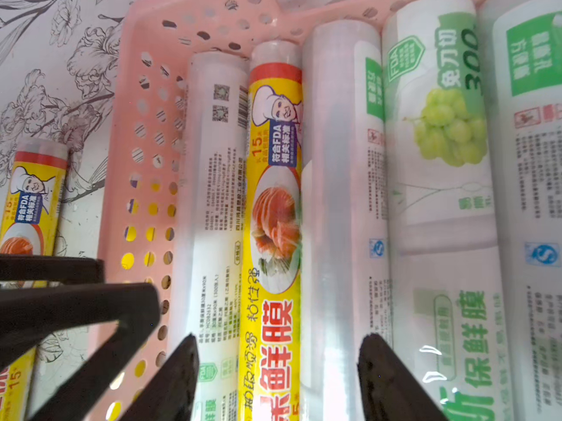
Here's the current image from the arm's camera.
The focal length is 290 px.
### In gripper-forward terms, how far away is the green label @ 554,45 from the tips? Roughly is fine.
around 7cm

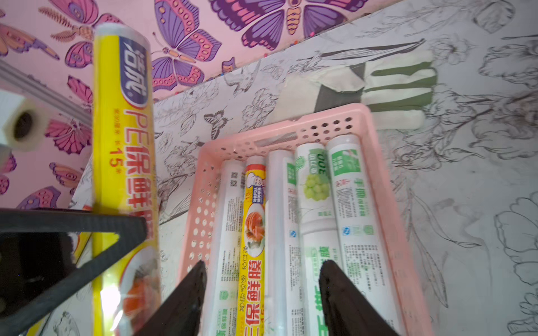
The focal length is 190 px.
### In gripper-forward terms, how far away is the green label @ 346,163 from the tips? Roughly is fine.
around 16cm

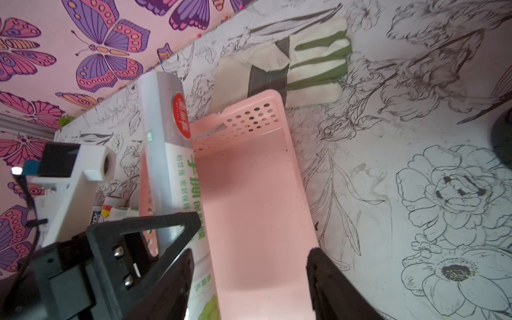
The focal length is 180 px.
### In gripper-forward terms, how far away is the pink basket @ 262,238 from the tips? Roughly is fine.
around 13cm

